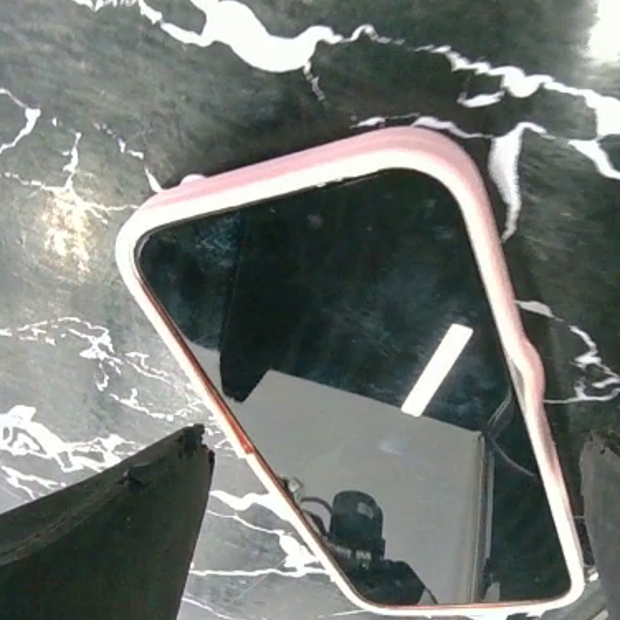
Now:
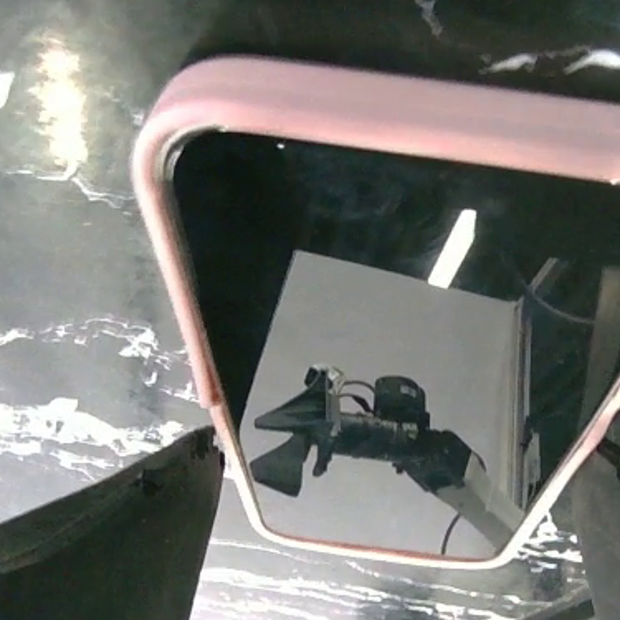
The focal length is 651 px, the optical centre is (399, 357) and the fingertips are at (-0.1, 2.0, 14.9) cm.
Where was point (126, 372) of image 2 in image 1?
[83, 375]
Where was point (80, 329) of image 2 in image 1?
[51, 328]
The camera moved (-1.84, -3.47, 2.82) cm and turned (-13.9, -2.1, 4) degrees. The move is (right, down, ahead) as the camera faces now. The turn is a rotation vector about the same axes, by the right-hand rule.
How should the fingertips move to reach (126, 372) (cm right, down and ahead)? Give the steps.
Match in image 1: (83, 375)
Lens distortion: small
With the camera's turn undone = (83, 375) rotated by (13.9, 2.1, -4) degrees = (103, 238)
Parallax in y = 238 - 372 = -134 px
Pixels from centre = 238 - 357 = -119 px
Depth = (focal length * move down - pixels from centre * move ahead) / parallax = (651 * (-3.47) - (-119) * 2.82) / (-134) = (-2258.97 - (-335.58)) / (-134) = -1923.39 / (-134) = 14.4 cm
Right of the camera = (x - centre x) * depth / focal length = (126 - 399) * 14.4 / 651 = -6.0 cm
Down from the camera = (y - centre y) * depth / focal length = (372 - 357) * 14.4 / 651 = 0.3 cm
Offset = (right, down, depth) - fingertips = (-6.0, 0.3, 14.4) - (-0.1, 2.0, 14.9) = (-5.9, -1.7, -0.5) cm
Between the fingers? no
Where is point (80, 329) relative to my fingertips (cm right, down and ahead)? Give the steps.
Match in image 1: (51, 328)
Lens distortion: small
With the camera's turn undone = (51, 328) rotated by (13.9, 2.1, -4) degrees = (62, 192)
Parallax in y = 192 - 329 = -137 px
Pixels from centre = 192 - 357 = -165 px
Depth = (focal length * move down - pixels from centre * move ahead) / parallax = (651 * (-3.47) - (-165) * 2.82) / (-137) = (-2258.97 - (-465.3)) / (-137) = -1793.67 / (-137) = 13.1 cm
Right of the camera = (x - centre x) * depth / focal length = (80 - 399) * 13.1 / 651 = -6.4 cm
Down from the camera = (y - centre y) * depth / focal length = (329 - 357) * 13.1 / 651 = -0.6 cm
Offset = (right, down, depth) - fingertips = (-6.4, -0.6, 13.1) - (-0.1, 2.0, 14.9) = (-6.3, -2.6, -1.8) cm
Between the fingers? no
